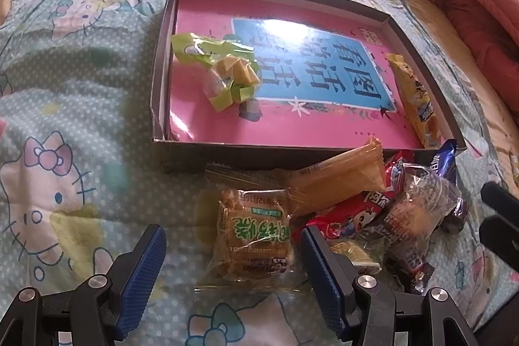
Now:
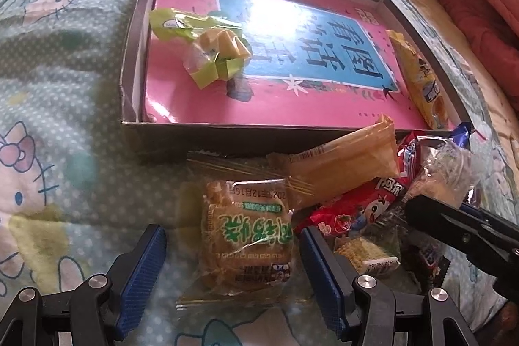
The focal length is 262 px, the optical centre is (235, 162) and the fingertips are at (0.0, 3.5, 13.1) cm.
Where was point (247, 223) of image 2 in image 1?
[254, 224]
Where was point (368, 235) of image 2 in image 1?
[356, 241]
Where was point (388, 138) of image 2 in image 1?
[375, 157]
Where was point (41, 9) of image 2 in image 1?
[69, 24]
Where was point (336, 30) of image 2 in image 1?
[340, 52]
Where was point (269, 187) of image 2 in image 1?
[272, 195]
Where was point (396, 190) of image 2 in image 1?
[382, 202]
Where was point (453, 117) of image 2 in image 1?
[446, 135]
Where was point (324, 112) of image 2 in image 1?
[323, 132]
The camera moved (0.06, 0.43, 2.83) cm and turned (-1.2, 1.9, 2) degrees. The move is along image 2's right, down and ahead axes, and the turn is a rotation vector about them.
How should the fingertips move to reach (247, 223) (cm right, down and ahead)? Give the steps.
Same point in image 1: (254, 224)
Lens distortion: small
Without the rotation = (254, 224) rotated by (1.2, -1.9, -2) degrees = (247, 218)
Disparity in y = 218 - 223 = -5 px, too small to triangulate
Depth: about 10.5 cm
Right of the camera = (x - centre x) * depth / focal length = (247 - 235) * 10.5 / 262 = 0.5 cm
Down from the camera = (y - centre y) * depth / focal length = (223 - 162) * 10.5 / 262 = 2.4 cm
Offset = (right, down, depth) - fingertips = (0.5, 2.4, 10.5) - (0.0, 3.5, 13.1) = (0.5, -1.1, -2.6) cm
Between the fingers? maybe
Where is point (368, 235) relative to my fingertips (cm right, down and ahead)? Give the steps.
Same point in image 1: (356, 241)
Lens distortion: too large to triangulate
Depth: about 12.2 cm
Right of the camera: about 7.1 cm
Down from the camera: about 3.9 cm
Offset = (right, down, depth) - fingertips = (7.1, 3.9, 12.2) - (0.0, 3.5, 13.1) = (7.1, 0.4, -0.9) cm
Between the fingers? no
